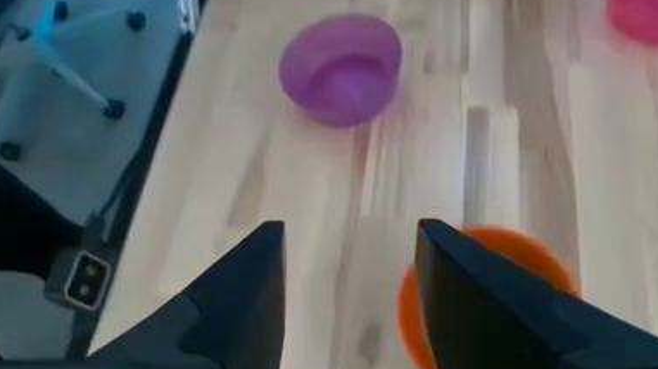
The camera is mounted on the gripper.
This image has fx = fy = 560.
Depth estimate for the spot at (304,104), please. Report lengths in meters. 0.551m.
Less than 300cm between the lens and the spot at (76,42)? Yep.
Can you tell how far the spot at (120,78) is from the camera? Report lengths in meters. 1.829m.
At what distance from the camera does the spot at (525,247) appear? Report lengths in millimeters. 398mm.
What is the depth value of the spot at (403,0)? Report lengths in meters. 0.604m.
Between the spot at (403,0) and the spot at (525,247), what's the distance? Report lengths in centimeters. 32.5cm.
